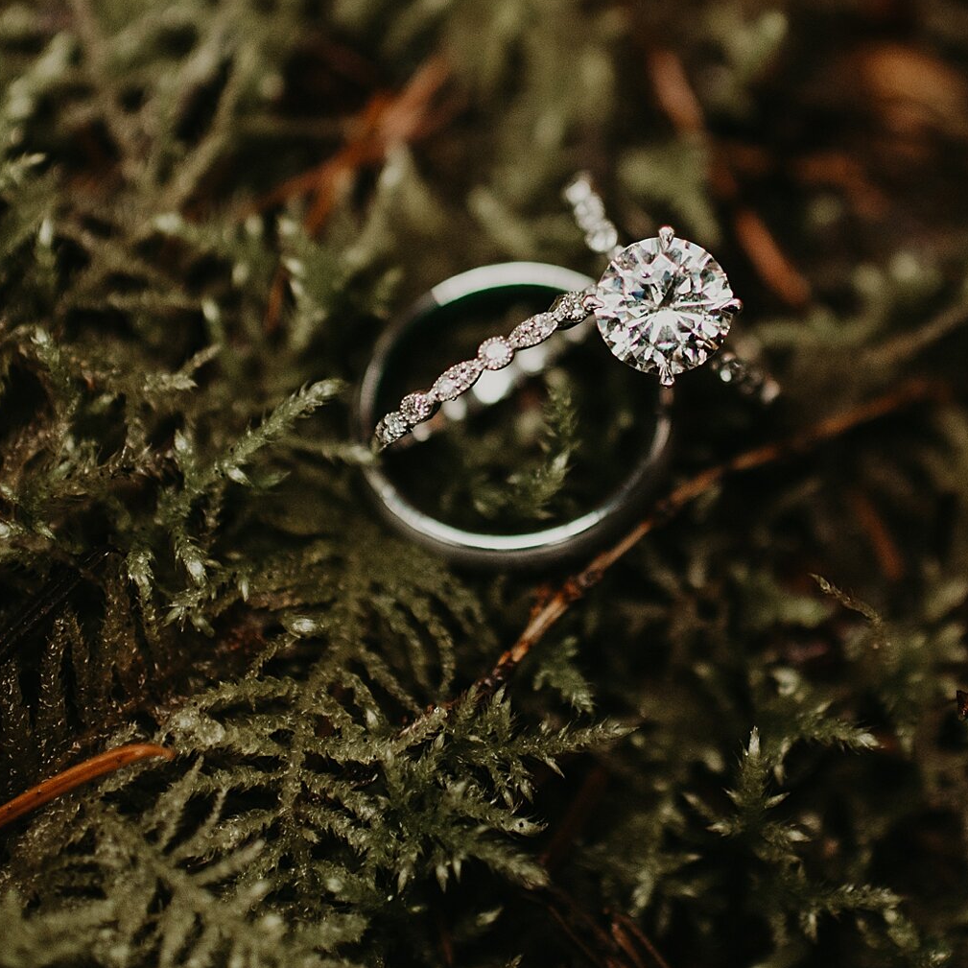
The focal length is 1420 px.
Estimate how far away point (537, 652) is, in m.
0.092
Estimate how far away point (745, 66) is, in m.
0.111
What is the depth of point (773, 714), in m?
0.091
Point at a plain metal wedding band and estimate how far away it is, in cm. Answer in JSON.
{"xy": [471, 538], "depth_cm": 9.3}
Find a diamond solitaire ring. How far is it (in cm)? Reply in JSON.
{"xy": [628, 315], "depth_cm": 9.0}
